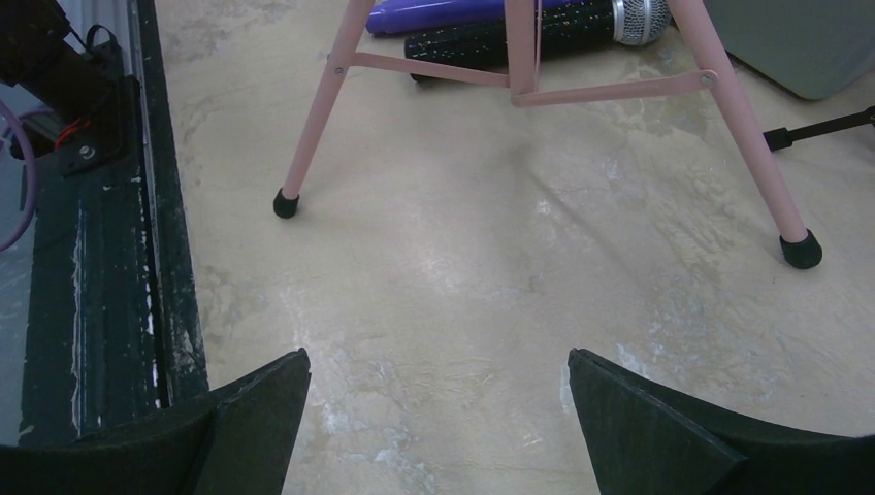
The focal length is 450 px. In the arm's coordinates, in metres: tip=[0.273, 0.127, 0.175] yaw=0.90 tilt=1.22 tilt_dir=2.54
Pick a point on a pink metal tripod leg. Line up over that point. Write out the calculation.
Pink metal tripod leg: at (284, 208)
Going straight down, the gripper lands at: (486, 422)
Error right in the image ≈ -0.163 m
Error up in the image ≈ 0.176 m
Image right, in the arm's axes = (cos(yaw), sin(yaw)) = (cos(0.90), sin(0.90)) = (0.622, 0.783)
Image up, in the arm's axes = (-sin(yaw), cos(yaw)) = (-0.783, 0.622)
Move = error right × image right + error up × image up = -0.163 × (0.622, 0.783) + 0.176 × (-0.783, 0.622) = (-0.239, -0.018) m
Target = tip + move = (0.273, 0.127) + (-0.239, -0.018) = (0.034, 0.109) m
Length of the move = √((-0.239)² + (-0.018)²) = 0.240 m
Already lined up (within 0.02 m)? 0.240 ≥ 0.02, so no
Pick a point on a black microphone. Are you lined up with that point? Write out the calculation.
Black microphone: at (590, 23)
Going straight down, the gripper lands at: (486, 422)
Error right in the image ≈ 0.111 m
Error up in the image ≈ 0.313 m
Image right, in the arm's axes = (cos(yaw), sin(yaw)) = (cos(0.90), sin(0.90)) = (0.622, 0.783)
Image up, in the arm's axes = (-sin(yaw), cos(yaw)) = (-0.783, 0.622)
Move = error right × image right + error up × image up = 0.111 × (0.622, 0.783) + 0.313 × (-0.783, 0.622) = (-0.176, 0.282) m
Target = tip + move = (0.273, 0.127) + (-0.176, 0.282) = (0.097, 0.409) m
Length of the move = √((-0.176)² + 0.282²) = 0.332 m
Lined up (within 0.02 m)? 0.332 ≥ 0.02, so no
